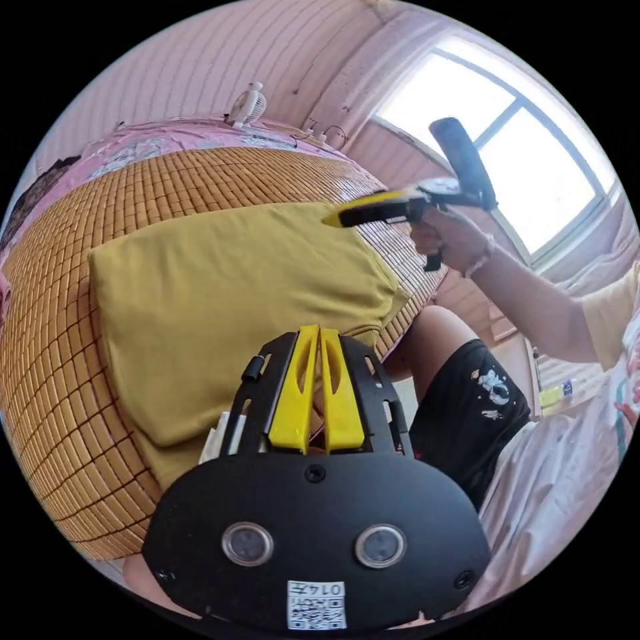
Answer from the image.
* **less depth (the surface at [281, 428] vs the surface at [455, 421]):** the surface at [281, 428]
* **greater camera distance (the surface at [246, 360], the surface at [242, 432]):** the surface at [246, 360]
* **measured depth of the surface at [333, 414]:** 3 inches
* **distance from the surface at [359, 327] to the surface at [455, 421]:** 11 inches
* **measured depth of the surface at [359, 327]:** 12 inches
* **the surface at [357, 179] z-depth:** 32 inches
